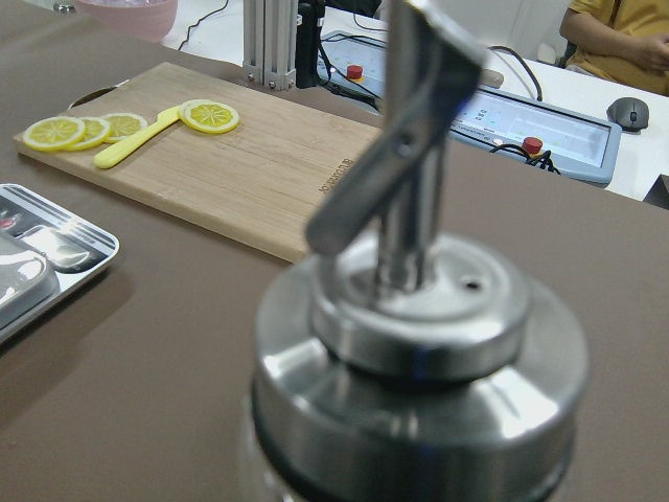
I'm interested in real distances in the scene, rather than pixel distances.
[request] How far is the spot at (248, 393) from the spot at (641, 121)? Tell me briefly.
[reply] Roughly 92.2cm.
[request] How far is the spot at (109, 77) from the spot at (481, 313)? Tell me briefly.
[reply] Roughly 63.6cm.
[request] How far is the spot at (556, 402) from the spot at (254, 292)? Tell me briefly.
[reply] Roughly 27.1cm.
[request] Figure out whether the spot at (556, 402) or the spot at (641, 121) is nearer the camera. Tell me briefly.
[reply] It looks like the spot at (556, 402) is nearer.
